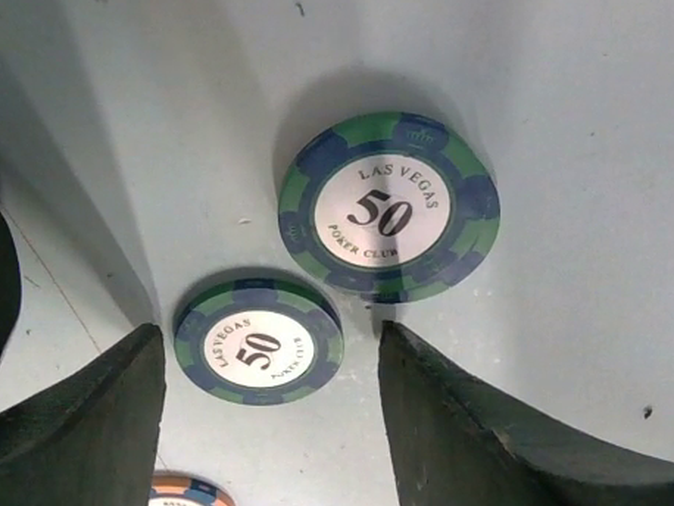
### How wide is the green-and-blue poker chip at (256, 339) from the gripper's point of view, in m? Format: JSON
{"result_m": 0.040}

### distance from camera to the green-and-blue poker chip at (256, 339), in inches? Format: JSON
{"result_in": 5.9}

